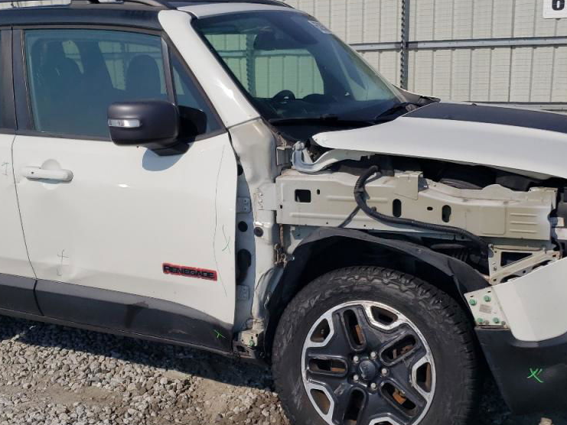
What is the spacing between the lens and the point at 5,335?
494 centimetres

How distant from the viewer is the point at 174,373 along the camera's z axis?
4373 millimetres

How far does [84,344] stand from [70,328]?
10.2 inches

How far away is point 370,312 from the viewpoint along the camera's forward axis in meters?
3.22

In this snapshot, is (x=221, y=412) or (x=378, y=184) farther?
(x=221, y=412)

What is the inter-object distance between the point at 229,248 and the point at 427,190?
2.82 feet

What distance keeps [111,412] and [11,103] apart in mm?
1622

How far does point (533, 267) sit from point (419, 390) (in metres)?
0.65

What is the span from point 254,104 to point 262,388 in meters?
1.55

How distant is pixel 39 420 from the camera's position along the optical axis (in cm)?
392

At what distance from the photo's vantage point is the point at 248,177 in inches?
132

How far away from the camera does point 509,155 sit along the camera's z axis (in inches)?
120

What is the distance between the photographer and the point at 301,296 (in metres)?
3.34

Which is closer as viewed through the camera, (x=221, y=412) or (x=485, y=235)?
(x=485, y=235)

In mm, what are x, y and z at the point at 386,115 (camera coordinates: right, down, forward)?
(479, -455, 3809)

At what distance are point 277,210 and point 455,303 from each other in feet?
2.60

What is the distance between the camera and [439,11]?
1434 cm

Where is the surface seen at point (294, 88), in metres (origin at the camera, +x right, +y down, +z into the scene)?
(0.06, -0.62, 4.01)

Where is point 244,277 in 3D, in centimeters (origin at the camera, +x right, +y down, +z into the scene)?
(-17, 28, 346)

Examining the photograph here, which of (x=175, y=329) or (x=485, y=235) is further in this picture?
(x=175, y=329)

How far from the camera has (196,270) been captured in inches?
138
